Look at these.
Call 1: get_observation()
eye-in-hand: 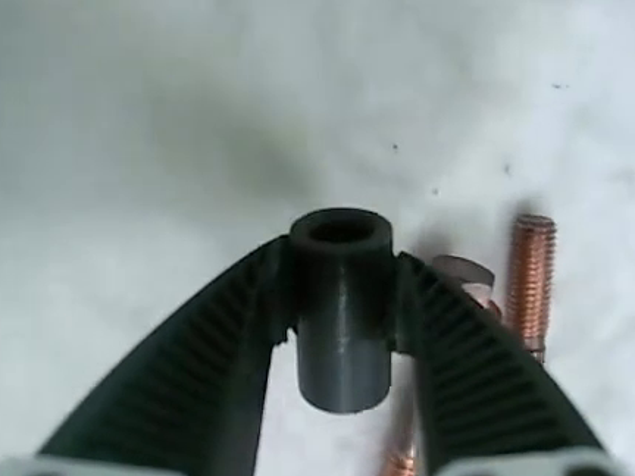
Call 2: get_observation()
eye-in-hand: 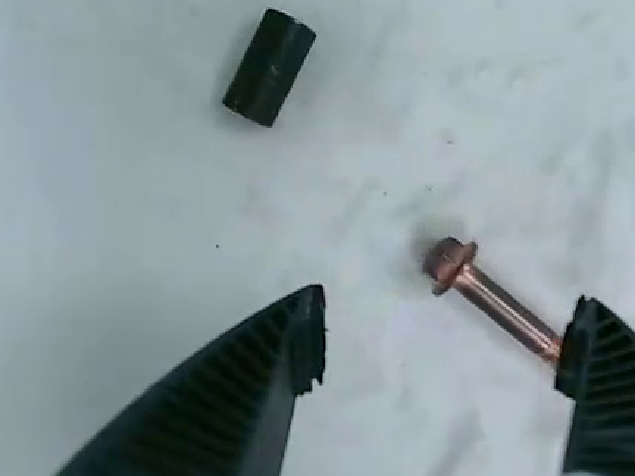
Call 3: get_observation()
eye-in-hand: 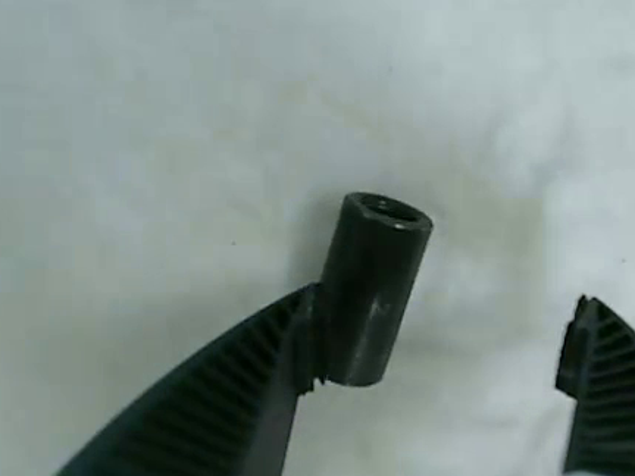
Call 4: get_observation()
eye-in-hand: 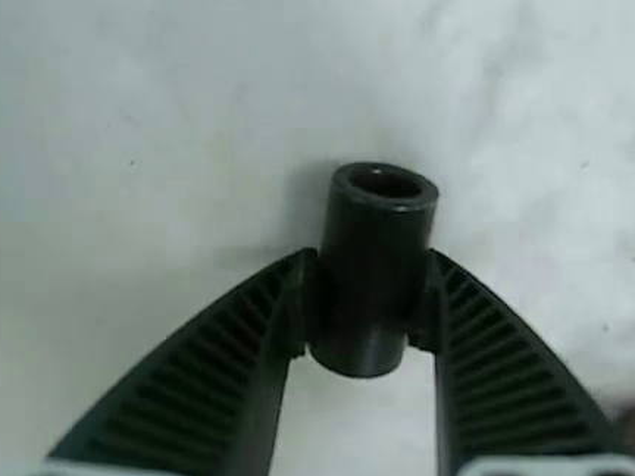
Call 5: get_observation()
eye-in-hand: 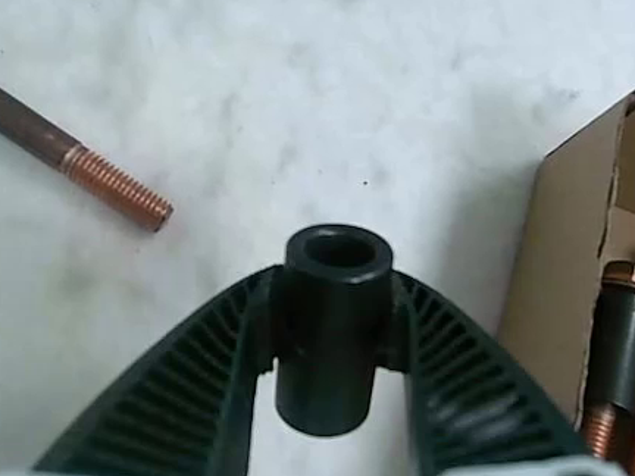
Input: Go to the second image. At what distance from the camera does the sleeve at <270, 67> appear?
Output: 22.1 cm
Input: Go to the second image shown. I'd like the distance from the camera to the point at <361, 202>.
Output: 23.3 cm
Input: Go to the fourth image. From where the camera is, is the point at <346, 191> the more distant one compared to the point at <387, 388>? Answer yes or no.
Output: no
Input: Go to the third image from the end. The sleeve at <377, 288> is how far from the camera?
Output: 13.1 cm
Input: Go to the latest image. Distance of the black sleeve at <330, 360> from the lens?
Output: 12.7 cm
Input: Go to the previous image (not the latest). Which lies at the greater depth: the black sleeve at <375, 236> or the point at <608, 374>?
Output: the point at <608, 374>
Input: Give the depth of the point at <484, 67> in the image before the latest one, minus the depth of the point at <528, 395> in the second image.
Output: -9.8 cm
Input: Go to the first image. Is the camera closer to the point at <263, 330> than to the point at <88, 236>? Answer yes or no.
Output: yes
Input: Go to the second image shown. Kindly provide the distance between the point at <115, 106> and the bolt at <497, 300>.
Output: 15.0 cm
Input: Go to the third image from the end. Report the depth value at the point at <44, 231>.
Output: 17.5 cm
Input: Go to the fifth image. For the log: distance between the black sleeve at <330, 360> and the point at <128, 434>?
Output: 4.4 cm
